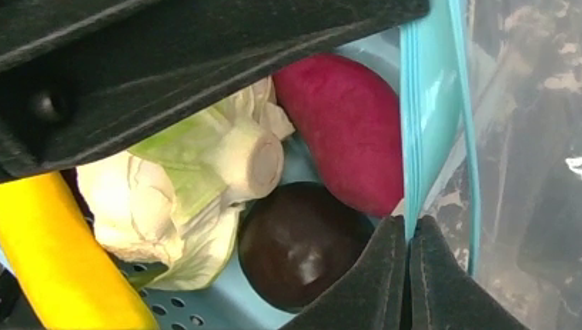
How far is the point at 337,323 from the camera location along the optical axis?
86 millimetres

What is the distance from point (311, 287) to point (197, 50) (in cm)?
18.6

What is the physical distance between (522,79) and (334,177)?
0.110m

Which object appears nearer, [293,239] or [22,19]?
[22,19]

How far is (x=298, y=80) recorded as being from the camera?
1.018 ft

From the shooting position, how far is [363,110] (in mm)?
285

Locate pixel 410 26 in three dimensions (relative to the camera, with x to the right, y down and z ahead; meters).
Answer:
(0.023, -0.027, 0.118)

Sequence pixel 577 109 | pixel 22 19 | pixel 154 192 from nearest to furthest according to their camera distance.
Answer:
pixel 22 19
pixel 154 192
pixel 577 109

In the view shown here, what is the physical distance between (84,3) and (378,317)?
0.069 meters

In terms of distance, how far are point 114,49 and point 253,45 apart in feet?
0.080

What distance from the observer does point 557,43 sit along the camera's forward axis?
0.294 m

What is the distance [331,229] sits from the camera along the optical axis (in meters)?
0.291

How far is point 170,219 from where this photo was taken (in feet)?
0.912

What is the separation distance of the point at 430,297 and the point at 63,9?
75 mm

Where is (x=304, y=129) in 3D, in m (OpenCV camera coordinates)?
(0.008, -0.017, 0.307)

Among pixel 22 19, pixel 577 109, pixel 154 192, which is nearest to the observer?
pixel 22 19

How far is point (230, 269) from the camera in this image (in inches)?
14.55

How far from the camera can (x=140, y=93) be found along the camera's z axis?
4.88 inches

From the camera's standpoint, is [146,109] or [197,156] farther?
[197,156]

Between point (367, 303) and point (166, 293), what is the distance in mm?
282

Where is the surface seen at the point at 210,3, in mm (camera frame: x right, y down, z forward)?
(-14, -28, 113)

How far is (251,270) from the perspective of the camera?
0.302m

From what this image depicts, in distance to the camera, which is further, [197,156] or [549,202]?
[549,202]
